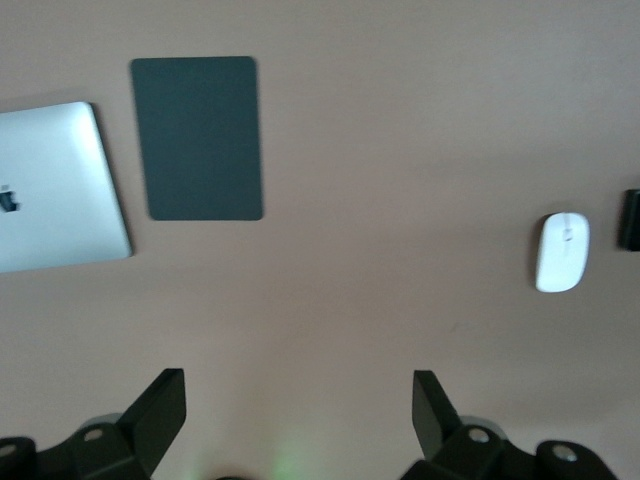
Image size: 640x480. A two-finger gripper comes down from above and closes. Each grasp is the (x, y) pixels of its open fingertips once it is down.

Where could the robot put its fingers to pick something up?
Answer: [[523, 256], [587, 254]]

